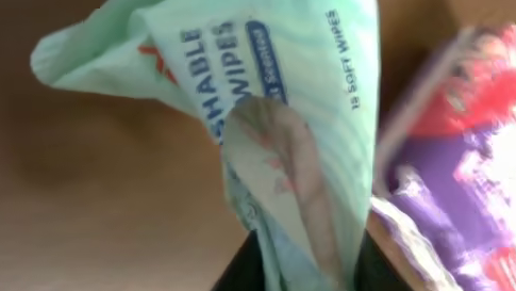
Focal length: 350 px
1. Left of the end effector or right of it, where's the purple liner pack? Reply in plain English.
That's right.
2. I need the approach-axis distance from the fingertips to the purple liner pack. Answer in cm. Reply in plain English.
The purple liner pack: 6.7 centimeters.
